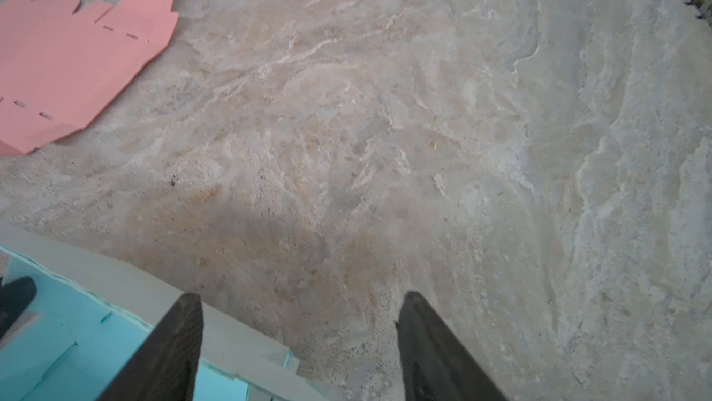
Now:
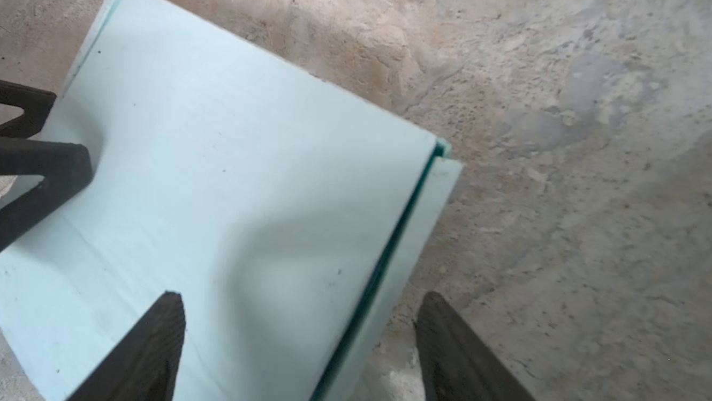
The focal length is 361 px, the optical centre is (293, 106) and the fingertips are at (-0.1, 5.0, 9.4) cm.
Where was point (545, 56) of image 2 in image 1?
[343, 353]
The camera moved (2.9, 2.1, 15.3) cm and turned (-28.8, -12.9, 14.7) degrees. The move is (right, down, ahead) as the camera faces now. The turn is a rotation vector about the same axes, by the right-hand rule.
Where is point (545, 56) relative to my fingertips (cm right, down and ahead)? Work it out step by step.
Match in image 1: (343, 353)
Lens distortion: small
With the camera's turn undone = (343, 353) rotated by (28.8, 12.9, -14.7) degrees = (449, 123)
Parallax in x = 449 - 545 = -96 px
Pixels from centre = 449 - 293 = 156 px
Depth = (focal length * move right - pixels from centre * move ahead) / parallax = (361 * 2.9 - 156 * 15.3) / (-96) = (1046.9 - 2386.8) / (-96) = -1339.9 / (-96) = 14.0 cm
Right of the camera = (x - centre x) * depth / focal length = (545 - 293) * 14.0 / 361 = 9.8 cm
Down from the camera = (y - centre y) * depth / focal length = (56 - 106) * 14.0 / 361 = -1.9 cm
From the fingertips = (right, down, depth) - fingertips = (9.8, -1.9, 14.0) - (-0.1, 5.0, 9.4) = (9.9, -6.9, 4.6) cm
Would closing now pinch that exact spot? no
